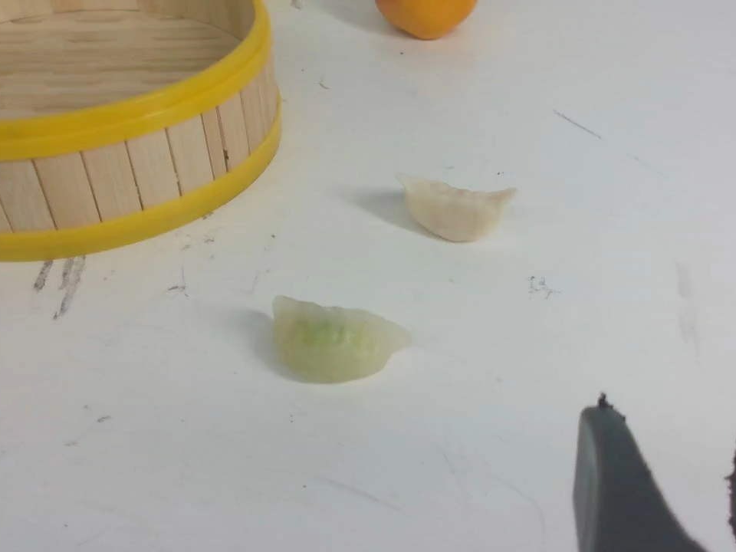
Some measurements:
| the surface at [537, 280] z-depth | 31.1cm |
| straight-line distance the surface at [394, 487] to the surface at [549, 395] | 7.1cm |
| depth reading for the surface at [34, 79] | 38.8cm |
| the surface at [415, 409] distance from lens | 25.9cm |
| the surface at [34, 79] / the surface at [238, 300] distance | 18.8cm |
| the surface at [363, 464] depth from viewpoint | 24.2cm |
